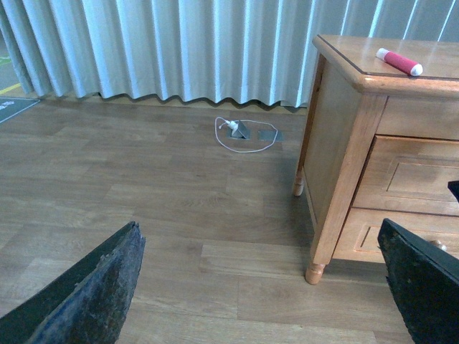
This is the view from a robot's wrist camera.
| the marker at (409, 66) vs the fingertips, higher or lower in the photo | higher |
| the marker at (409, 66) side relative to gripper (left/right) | right |
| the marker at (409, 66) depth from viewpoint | 16 inches |
